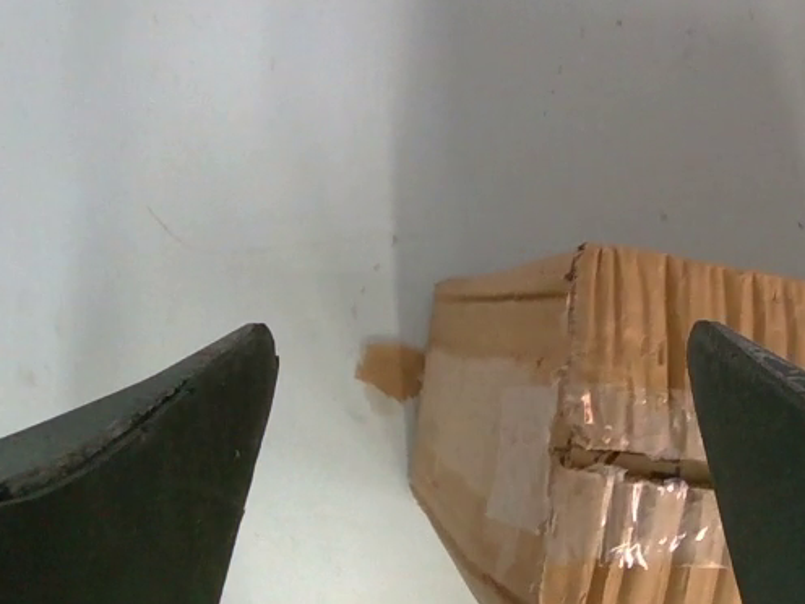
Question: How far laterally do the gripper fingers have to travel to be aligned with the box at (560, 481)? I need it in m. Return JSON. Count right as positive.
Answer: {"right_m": 0.024}

